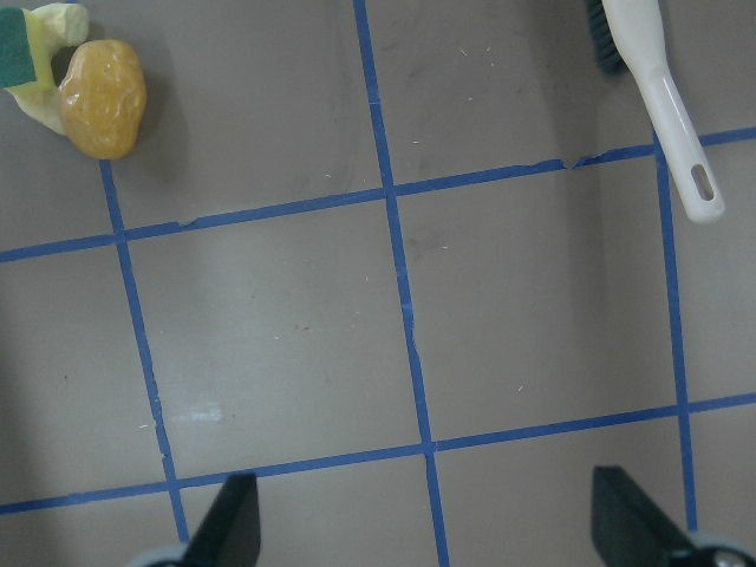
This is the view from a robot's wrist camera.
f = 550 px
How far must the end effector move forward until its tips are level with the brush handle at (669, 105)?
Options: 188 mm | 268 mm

268 mm

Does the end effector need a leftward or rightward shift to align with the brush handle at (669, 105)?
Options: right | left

right

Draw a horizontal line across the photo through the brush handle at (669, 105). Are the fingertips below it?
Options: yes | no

yes

